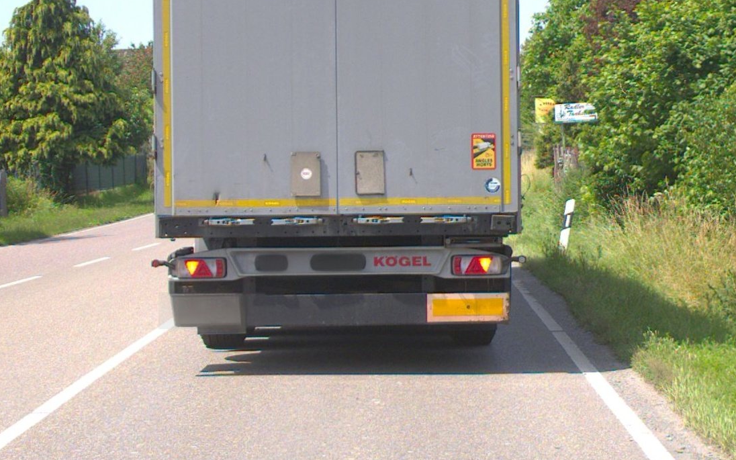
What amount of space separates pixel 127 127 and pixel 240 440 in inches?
2336

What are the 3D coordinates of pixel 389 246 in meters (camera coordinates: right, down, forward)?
(0.17, 0.13, 18.95)

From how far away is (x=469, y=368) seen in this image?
16874 mm

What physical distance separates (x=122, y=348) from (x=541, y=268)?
46.0 feet

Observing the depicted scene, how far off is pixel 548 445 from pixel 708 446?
847 mm

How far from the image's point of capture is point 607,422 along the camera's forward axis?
13299 mm

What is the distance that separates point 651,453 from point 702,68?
2400cm

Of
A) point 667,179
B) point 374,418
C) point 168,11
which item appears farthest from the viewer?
point 667,179

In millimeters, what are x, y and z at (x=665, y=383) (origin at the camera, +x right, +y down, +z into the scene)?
(1972, 1009, 15255)

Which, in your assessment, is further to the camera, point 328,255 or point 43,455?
point 328,255

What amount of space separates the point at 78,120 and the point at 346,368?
54.4 m

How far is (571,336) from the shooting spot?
778 inches

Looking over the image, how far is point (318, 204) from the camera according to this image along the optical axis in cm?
1552

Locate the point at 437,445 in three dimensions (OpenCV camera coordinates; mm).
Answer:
(369, 1136, 12214)

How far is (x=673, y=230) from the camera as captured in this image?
112ft

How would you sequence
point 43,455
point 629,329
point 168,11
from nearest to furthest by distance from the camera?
point 43,455 → point 168,11 → point 629,329

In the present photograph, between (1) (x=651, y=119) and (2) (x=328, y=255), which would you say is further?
(1) (x=651, y=119)

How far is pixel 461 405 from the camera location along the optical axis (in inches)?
567

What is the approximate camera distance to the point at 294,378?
1596 centimetres

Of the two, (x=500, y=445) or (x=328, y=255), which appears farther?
(x=328, y=255)

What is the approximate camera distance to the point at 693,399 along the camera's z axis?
13.7m

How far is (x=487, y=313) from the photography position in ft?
51.3

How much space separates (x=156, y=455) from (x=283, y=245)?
6.16 m
